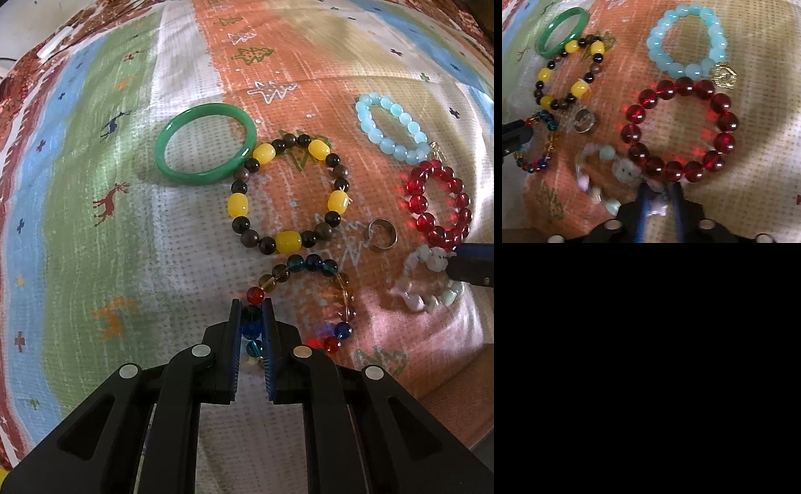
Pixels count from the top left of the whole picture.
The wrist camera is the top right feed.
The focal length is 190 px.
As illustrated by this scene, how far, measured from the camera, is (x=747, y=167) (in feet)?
0.32

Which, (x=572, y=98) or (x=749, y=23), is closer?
(x=749, y=23)

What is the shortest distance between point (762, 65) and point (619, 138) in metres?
0.11

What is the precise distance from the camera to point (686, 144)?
11.3 centimetres

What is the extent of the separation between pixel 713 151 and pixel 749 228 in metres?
0.05

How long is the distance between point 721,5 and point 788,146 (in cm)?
12.4

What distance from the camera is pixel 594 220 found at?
117mm

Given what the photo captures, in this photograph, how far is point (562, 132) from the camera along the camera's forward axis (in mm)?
145

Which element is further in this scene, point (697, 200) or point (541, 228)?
point (541, 228)

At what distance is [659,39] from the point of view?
5.43 inches

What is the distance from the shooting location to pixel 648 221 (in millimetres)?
106

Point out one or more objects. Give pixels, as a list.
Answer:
- pale pastel bracelet (602, 159)
- red bead bracelet (681, 131)

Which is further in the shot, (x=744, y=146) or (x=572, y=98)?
(x=572, y=98)

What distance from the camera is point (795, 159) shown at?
3.43 inches

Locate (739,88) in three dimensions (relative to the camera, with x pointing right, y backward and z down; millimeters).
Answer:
(56, -110, -22)

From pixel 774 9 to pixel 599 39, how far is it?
159 mm

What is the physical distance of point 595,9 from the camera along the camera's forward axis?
0.18 m

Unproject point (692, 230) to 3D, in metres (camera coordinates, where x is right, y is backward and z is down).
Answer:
(0.018, -0.071, 0.048)
